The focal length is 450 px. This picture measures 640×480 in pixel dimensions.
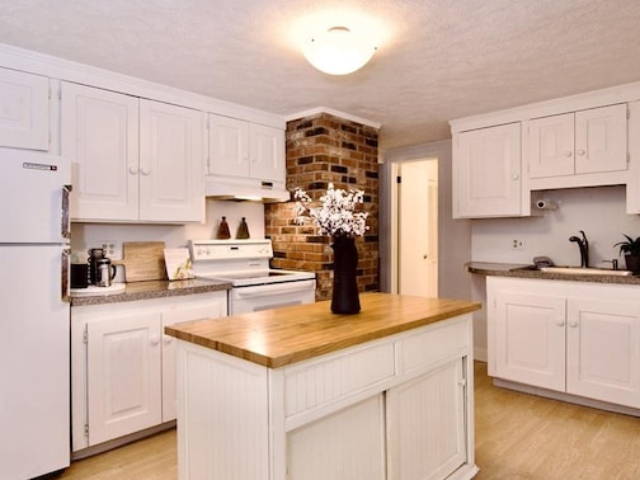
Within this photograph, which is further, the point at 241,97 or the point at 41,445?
the point at 241,97

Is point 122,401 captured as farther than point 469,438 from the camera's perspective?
Yes

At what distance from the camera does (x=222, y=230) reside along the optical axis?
3688 mm

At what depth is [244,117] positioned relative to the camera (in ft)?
11.6

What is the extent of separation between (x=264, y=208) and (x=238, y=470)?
9.23 ft

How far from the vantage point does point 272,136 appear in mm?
3718

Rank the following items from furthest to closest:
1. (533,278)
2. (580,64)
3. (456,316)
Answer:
(533,278) > (580,64) > (456,316)

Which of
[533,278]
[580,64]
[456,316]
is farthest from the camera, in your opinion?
[533,278]

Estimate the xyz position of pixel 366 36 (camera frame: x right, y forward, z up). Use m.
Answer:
(0.23, 2.22, 1.01)

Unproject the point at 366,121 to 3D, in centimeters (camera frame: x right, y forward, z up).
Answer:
(40, 379, 101)

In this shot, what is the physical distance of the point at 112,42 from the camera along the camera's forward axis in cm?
240

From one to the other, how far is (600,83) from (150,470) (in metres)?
3.57

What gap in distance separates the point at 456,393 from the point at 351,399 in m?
0.75

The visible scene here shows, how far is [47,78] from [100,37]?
0.52m

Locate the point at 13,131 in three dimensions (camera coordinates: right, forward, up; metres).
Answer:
(-1.64, 2.51, 0.58)

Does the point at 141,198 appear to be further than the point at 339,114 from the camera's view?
No

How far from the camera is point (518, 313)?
10.6 feet

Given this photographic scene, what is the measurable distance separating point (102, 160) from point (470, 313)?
233 cm

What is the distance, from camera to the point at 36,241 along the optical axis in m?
2.22

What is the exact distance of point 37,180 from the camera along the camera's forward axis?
87.7 inches

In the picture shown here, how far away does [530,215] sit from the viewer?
3.43 metres

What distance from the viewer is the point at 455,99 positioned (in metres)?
3.21

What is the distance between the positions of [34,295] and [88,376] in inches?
21.3
